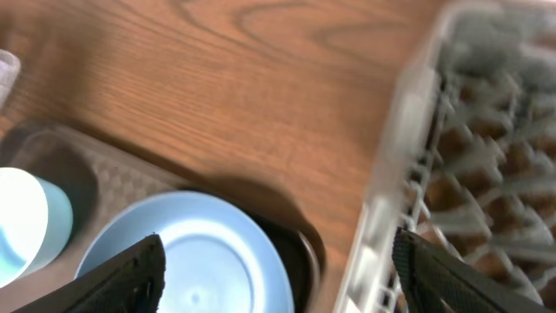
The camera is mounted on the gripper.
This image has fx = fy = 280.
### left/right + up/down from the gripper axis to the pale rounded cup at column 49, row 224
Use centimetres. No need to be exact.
23 cm left, 11 cm down

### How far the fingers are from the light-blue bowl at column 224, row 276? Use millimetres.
213 mm

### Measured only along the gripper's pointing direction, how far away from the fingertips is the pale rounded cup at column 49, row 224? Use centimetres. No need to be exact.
15 cm

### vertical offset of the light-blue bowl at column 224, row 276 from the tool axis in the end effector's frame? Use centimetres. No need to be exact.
16 cm down

